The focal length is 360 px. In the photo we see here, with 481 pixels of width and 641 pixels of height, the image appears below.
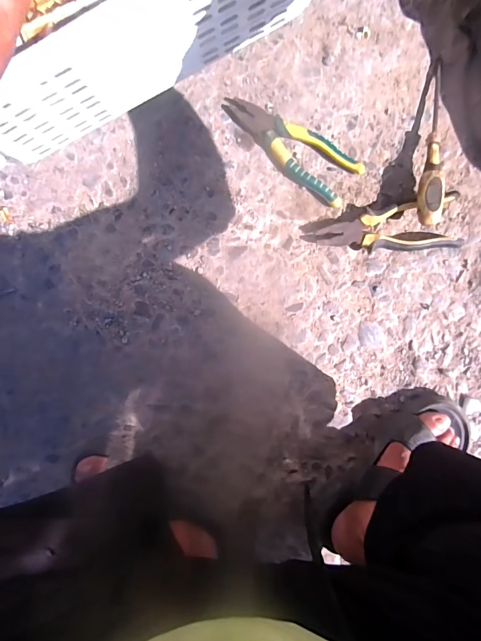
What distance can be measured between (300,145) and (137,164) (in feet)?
0.771

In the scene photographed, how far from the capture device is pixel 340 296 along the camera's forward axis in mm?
534

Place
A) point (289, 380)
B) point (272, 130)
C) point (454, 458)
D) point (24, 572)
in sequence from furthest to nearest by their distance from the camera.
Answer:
point (289, 380) → point (272, 130) → point (454, 458) → point (24, 572)

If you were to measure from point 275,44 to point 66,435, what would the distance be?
2.154ft

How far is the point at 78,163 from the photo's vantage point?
0.529 metres

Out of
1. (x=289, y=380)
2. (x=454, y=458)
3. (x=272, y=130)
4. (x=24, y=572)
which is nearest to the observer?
(x=24, y=572)

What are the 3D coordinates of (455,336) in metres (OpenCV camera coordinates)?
(0.318, 0.024, 0.539)

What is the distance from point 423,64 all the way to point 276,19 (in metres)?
0.226

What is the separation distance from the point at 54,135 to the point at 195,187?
18.7cm

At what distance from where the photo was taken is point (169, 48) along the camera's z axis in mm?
356

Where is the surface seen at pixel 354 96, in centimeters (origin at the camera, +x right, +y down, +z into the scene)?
(15.5, -30.3, 49.2)

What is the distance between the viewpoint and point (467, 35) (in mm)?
469

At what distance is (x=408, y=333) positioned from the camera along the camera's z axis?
0.538 meters

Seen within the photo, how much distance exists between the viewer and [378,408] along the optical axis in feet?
1.826

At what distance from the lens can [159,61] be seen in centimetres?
36.7

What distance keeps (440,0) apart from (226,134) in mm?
319

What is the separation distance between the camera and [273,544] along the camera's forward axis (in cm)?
60.1

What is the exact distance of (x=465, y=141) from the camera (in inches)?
19.70

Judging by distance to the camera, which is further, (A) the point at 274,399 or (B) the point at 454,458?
(A) the point at 274,399

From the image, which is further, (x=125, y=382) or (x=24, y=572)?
(x=125, y=382)

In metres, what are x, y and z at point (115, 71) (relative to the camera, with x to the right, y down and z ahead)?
(-0.123, -0.244, 0.358)

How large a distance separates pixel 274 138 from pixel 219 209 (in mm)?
119

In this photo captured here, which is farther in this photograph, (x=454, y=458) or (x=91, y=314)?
(x=91, y=314)
